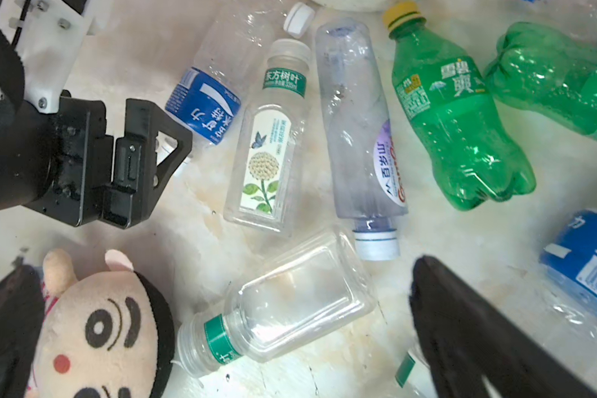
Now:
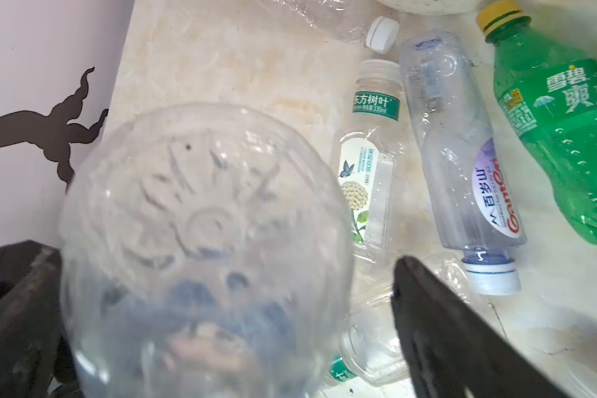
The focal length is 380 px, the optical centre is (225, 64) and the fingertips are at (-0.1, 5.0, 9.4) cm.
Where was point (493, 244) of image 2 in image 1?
[384, 212]
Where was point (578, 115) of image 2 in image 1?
[462, 99]
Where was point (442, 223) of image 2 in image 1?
[339, 196]
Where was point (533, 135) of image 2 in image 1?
[424, 116]
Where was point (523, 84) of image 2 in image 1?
[422, 70]
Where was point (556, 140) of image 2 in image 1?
[445, 120]
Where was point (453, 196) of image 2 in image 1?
[346, 174]
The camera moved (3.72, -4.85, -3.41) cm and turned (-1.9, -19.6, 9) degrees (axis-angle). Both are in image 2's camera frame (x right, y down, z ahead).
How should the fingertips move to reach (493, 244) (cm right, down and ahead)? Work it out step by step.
In image 1: (384, 212)
Lens distortion: small
With the camera's turn undone = (384, 212) rotated by (1.9, 19.6, -9) degrees = (595, 189)
Parallax in x = 595 - 493 = 102 px
Pixels from centre = 595 - 225 = 370 px
Depth = (focal length × move right - pixels from centre × move ahead) / parallax = (380 × 3.72 - 370 × (-3.41)) / 102 = (1413.6 - (-1261.7)) / 102 = 2675.3 / 102 = 26.2 cm
Right of the camera ≈ 18.6 cm
Down from the camera ≈ 11.7 cm
Offset = (right, down, depth) - fingertips = (18.6, 11.7, 26.2) - (-0.1, 5.0, 9.4) = (18.7, 6.7, 16.8) cm
If I closed now, would that point be between the fingertips? no
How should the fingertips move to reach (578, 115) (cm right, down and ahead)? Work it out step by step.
In image 1: (462, 99)
Lens distortion: small
With the camera's turn undone = (462, 99) rotated by (1.9, 19.6, -9) degrees = (706, 33)
Parallax in x = 706 - 578 = 128 px
Pixels from centre = 706 - 225 = 481 px
Depth = (focal length × move right - pixels from centre × move ahead) / parallax = (380 × 3.72 - 481 × (-3.41)) / 128 = (1413.6 - (-1640.21)) / 128 = 3053.81 / 128 = 23.9 cm
Right of the camera ≈ 22.3 cm
Down from the camera ≈ 3.0 cm
Offset = (right, down, depth) - fingertips = (22.3, 3.0, 23.9) - (-0.1, 5.0, 9.4) = (22.4, -2.0, 14.5) cm
If I closed now, would that point be between the fingertips? no
